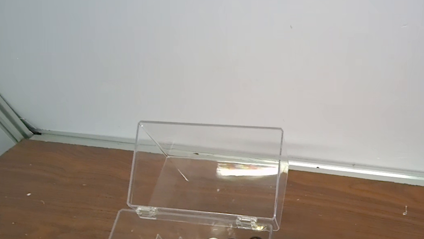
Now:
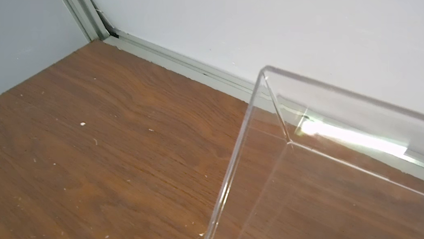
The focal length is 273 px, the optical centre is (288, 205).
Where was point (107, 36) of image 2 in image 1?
[31, 135]
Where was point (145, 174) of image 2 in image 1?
[86, 210]
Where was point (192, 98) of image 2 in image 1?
[111, 158]
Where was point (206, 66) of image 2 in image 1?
[118, 136]
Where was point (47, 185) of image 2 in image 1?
[11, 236]
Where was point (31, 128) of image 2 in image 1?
out of view
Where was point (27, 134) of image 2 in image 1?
out of view
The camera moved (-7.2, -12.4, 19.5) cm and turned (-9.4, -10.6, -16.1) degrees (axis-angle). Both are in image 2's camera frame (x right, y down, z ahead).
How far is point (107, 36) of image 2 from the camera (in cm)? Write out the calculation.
Same point in image 1: (31, 135)
Lens distortion: small, but non-square pixels can throw off triangulation
Depth by eye ~ 49.1 cm
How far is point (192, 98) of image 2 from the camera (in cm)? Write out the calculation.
Same point in image 1: (111, 158)
Lens distortion: small, but non-square pixels can throw off triangulation
Depth by eye ~ 39.7 cm
